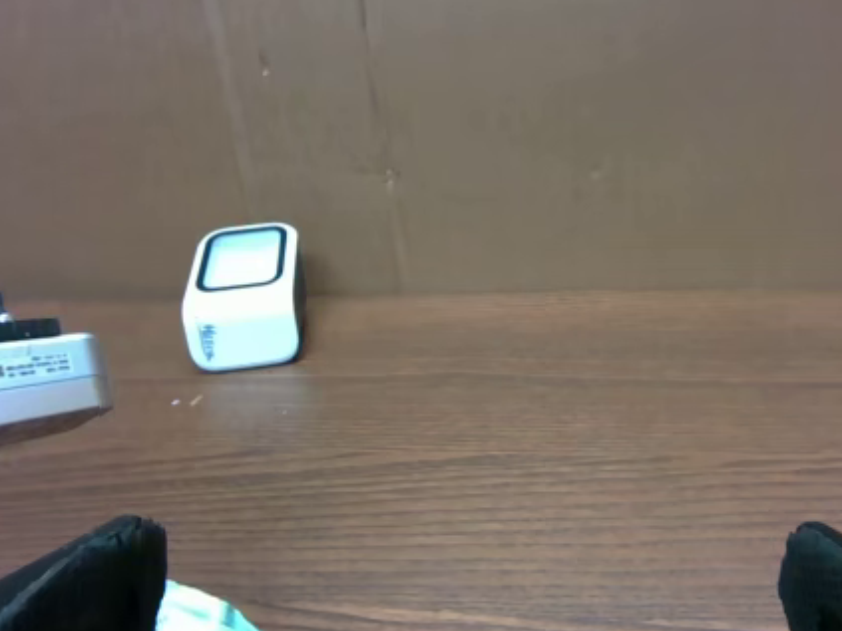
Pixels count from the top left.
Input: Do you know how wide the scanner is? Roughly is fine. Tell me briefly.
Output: Around 9cm, I'd say.
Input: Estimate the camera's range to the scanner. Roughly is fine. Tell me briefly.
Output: I'd say 52cm.
